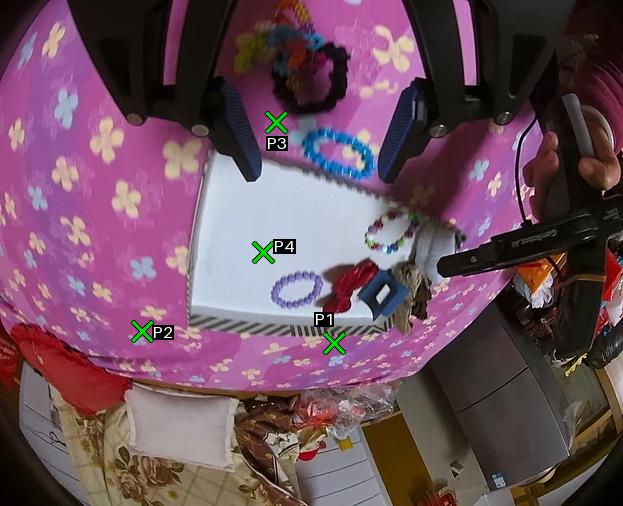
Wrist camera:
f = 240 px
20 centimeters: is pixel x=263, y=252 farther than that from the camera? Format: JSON {"value": true}
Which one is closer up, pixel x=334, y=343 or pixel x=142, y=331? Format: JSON {"value": "pixel x=142, y=331"}
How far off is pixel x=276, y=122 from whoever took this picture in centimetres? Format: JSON {"value_cm": 18.2}
